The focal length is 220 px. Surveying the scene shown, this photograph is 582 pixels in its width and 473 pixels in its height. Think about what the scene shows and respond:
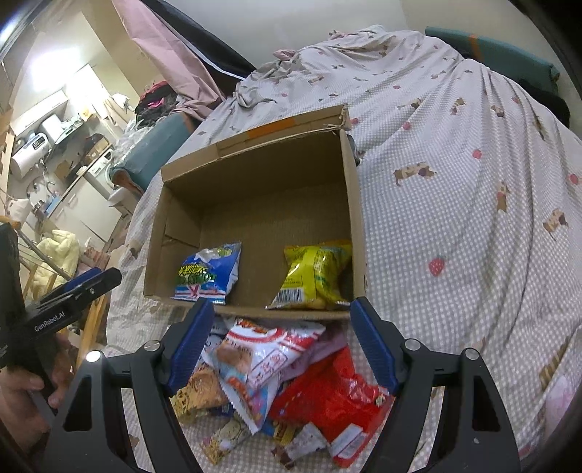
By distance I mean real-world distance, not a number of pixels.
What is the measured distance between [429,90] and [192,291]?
683mm

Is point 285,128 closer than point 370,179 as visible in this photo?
No

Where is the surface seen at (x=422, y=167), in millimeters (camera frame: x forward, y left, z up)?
(293, -223, 118)

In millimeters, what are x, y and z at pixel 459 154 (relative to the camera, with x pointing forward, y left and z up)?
(262, -293, 144)

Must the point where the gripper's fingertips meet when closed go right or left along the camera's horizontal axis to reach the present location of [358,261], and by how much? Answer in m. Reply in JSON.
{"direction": "right", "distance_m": 0.061}

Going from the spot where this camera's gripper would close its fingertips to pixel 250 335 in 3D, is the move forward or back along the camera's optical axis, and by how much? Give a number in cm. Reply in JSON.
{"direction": "forward", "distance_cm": 4.3}

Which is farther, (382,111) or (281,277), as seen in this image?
(382,111)

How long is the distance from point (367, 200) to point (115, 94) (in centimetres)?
334.4

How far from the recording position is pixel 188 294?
0.293 m

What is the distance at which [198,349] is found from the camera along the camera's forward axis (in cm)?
8.5

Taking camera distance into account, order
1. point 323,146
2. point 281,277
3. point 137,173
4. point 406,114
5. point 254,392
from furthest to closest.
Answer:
1. point 137,173
2. point 406,114
3. point 281,277
4. point 323,146
5. point 254,392

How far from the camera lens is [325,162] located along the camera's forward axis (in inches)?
10.19

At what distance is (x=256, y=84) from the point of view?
0.947 meters

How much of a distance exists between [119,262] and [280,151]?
471mm

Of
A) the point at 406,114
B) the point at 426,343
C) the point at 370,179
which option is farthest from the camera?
the point at 406,114

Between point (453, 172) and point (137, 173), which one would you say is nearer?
point (453, 172)

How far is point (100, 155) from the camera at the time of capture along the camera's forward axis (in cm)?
195.8

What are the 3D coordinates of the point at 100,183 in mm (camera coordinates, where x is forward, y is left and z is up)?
(1928, 2135, 676)

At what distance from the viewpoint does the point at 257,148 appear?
24.2 cm

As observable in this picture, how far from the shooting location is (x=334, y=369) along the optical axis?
169 millimetres

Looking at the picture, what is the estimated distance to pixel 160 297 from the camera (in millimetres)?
279

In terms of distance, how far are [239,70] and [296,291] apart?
136.3cm

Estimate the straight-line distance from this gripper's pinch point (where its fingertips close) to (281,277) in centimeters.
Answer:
15.8

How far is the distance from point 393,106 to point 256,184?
0.402 meters

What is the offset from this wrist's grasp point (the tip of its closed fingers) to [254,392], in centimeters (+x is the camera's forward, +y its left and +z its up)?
(1.7, 2.3, -8.2)

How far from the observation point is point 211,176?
0.298 m
